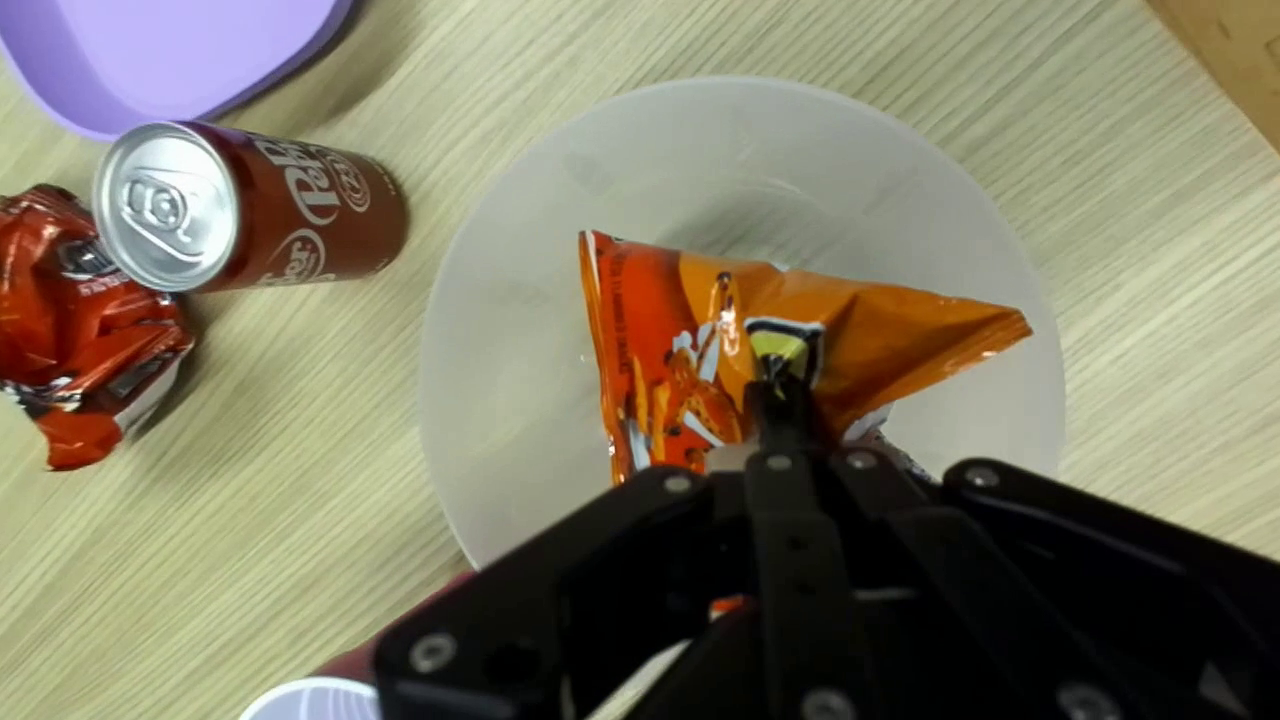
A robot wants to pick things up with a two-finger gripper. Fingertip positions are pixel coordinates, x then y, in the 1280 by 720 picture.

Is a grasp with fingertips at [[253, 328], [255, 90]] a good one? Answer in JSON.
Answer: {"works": true}

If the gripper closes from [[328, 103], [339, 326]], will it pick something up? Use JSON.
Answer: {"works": false, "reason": "slips"}

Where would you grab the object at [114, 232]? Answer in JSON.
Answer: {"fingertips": [[233, 100], [240, 317]]}

